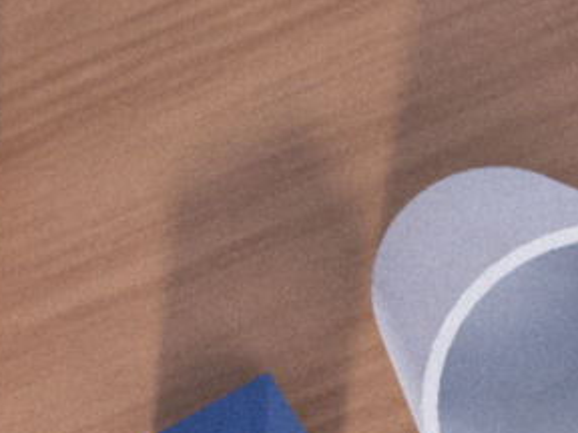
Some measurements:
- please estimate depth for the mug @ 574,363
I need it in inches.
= 9.7
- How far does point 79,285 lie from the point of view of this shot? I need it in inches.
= 9.5
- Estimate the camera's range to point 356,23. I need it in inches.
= 9.0
